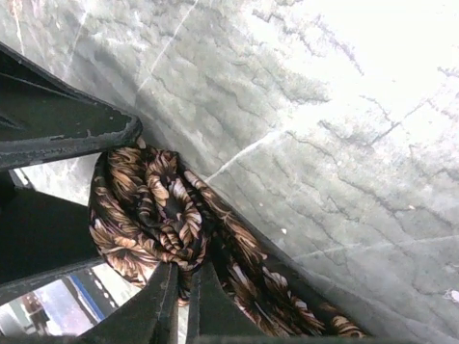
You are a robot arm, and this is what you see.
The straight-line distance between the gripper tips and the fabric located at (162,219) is 0.019 m.
